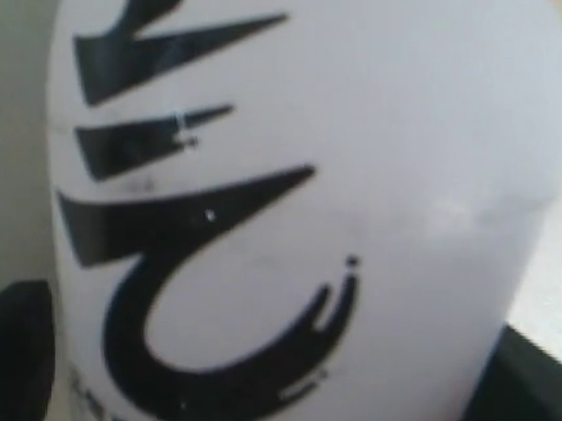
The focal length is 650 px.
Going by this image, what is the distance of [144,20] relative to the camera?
2.47 inches

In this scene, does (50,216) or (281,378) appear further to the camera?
(50,216)

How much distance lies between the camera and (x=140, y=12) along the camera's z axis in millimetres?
63

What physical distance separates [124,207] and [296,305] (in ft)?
0.068

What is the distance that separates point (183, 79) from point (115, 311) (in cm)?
2.7

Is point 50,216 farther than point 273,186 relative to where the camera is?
Yes

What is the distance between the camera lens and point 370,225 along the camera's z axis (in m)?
0.066

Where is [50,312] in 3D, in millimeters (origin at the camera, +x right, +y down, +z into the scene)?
(-41, 18, 115)

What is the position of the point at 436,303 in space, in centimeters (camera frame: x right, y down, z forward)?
(1.7, 1.0, 7.4)

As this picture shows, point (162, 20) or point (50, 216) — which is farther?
point (50, 216)

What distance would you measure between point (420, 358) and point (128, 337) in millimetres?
33

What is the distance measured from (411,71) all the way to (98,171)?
33 millimetres

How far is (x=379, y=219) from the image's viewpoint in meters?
0.066

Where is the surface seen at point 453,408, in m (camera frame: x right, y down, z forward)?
(0.022, 0.025, 0.088)

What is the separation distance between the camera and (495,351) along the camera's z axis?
9.6cm

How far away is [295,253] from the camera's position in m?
0.067

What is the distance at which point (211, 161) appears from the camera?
2.50 inches

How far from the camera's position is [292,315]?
69 mm

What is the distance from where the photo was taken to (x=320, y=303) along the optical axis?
0.227 ft

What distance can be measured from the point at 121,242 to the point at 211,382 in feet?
0.060
